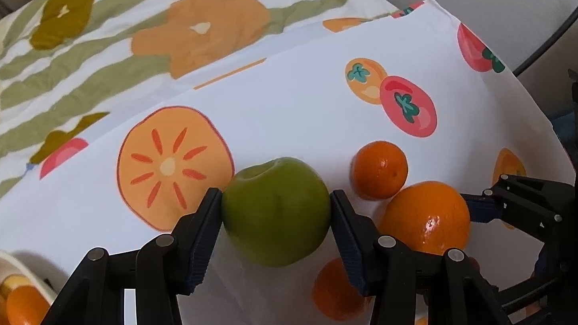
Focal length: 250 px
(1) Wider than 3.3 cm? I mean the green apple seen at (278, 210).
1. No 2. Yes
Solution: 2. Yes
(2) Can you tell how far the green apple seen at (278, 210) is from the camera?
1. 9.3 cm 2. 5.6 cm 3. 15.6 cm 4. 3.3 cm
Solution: 1. 9.3 cm
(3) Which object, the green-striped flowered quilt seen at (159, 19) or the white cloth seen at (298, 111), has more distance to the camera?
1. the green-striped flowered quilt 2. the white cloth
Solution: 1. the green-striped flowered quilt
